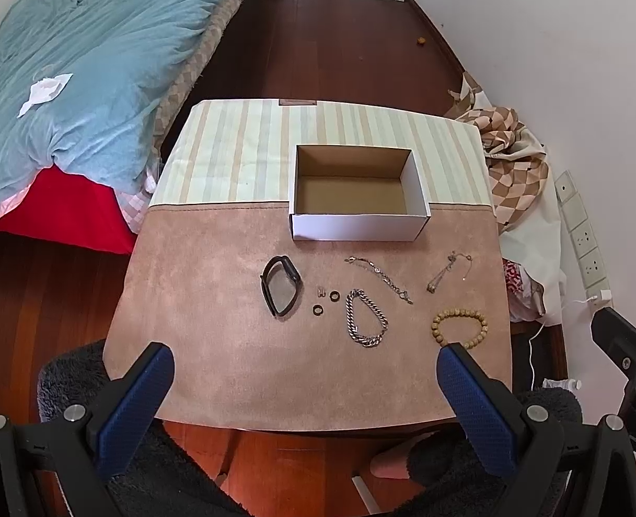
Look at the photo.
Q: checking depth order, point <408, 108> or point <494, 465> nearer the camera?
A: point <494, 465>
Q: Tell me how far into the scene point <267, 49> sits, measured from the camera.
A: approx. 1.413 metres
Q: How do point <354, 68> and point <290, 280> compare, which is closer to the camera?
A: point <290, 280>
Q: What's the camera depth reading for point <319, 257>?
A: approx. 0.447 metres
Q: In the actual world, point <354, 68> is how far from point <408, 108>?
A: approx. 0.362 metres
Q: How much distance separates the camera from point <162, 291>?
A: approx. 0.414 metres
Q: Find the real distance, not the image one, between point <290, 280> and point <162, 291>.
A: approx. 0.183 metres
